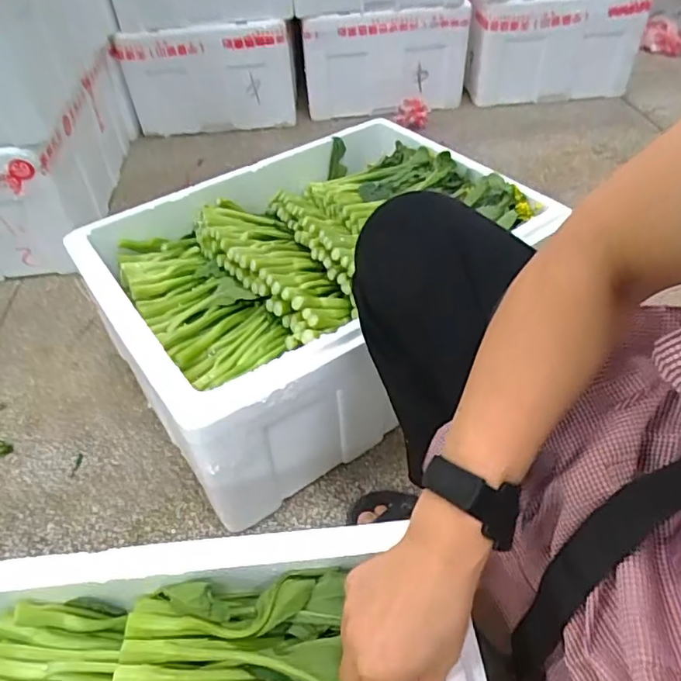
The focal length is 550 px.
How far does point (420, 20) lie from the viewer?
1.357 meters

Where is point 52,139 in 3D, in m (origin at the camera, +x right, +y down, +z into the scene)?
(-0.528, -0.369, 1.012)

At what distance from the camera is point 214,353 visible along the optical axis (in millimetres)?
645

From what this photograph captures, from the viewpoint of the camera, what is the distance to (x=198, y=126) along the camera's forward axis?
1.540 metres

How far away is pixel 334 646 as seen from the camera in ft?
1.286

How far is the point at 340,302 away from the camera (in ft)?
2.238

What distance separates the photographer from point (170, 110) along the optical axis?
1.495m

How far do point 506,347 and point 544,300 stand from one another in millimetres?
36

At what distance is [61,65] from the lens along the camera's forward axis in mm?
1047

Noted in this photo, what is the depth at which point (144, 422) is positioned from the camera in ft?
2.673

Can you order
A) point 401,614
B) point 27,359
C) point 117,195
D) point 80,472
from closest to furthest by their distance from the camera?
1. point 401,614
2. point 80,472
3. point 27,359
4. point 117,195

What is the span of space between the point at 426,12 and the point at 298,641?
1.403 m

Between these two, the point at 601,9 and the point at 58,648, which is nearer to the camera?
the point at 58,648

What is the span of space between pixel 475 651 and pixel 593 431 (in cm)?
16.5

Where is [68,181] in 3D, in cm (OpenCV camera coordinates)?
(-51.7, -30.2, 105.1)

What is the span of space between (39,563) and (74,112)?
0.970 meters

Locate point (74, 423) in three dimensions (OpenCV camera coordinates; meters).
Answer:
(-0.399, 0.125, 0.826)

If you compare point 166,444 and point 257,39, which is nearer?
point 166,444

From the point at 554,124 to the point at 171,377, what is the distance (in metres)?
1.214

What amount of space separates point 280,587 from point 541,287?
0.947 feet

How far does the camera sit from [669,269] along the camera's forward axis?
0.297 meters

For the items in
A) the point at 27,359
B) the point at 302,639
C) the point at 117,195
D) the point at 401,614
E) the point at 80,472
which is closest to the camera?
the point at 401,614

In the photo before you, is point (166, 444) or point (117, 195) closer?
point (166, 444)
